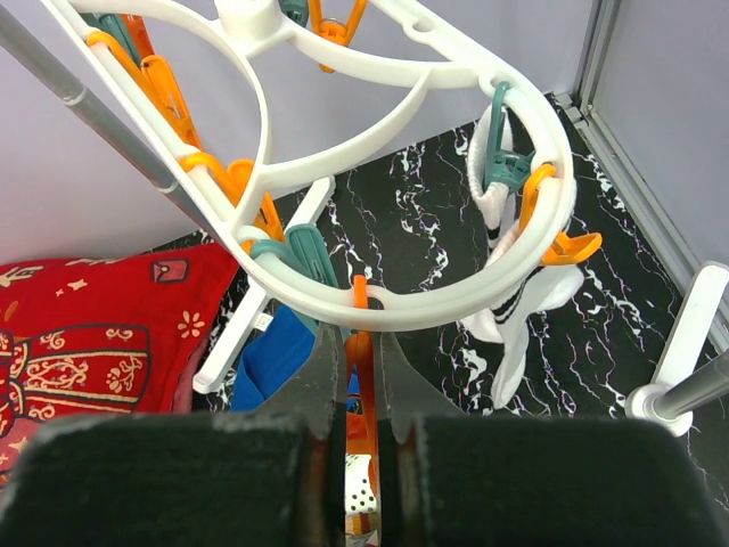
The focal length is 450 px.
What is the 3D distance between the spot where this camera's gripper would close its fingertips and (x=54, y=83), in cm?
32.8

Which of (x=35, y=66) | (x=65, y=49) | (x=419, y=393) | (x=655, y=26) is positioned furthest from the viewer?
(x=655, y=26)

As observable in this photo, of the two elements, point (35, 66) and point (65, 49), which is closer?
point (35, 66)

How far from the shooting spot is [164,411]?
60.5 centimetres

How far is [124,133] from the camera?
38.2 cm

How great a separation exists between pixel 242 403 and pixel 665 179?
2.051ft

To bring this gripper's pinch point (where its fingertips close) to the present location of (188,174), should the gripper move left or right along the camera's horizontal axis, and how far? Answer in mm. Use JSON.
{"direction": "left", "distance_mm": 59}

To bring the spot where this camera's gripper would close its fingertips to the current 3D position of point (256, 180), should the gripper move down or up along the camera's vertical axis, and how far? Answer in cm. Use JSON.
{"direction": "up", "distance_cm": 5.2}

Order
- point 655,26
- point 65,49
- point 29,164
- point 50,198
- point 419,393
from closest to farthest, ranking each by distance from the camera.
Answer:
1. point 419,393
2. point 65,49
3. point 655,26
4. point 29,164
5. point 50,198

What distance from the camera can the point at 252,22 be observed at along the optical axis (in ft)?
0.57

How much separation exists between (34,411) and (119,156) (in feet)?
1.06

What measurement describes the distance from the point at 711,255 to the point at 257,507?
2.073 feet

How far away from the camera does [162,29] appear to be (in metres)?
0.45

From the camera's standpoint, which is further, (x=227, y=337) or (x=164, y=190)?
(x=227, y=337)

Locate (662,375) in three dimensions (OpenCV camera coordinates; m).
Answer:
(0.321, 0.106, 0.482)

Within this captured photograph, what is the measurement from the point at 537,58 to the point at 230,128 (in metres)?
0.43

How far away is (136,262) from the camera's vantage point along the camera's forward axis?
0.61 meters

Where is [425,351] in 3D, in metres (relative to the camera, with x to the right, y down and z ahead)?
(0.073, 0.095, 0.579)

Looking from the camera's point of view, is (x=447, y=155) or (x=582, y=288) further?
(x=447, y=155)

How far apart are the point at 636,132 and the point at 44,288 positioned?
81.4 centimetres

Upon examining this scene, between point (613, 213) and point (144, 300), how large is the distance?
24.97 inches

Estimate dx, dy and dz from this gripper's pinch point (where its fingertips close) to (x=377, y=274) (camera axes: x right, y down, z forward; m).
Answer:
(0.014, -0.025, 0.487)

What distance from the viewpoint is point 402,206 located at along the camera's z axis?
0.67m

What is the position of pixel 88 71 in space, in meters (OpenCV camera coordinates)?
(-0.294, -0.217, 0.461)

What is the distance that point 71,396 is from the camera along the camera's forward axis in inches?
20.55

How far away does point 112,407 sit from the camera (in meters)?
0.55

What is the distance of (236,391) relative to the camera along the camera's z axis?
61.0 centimetres
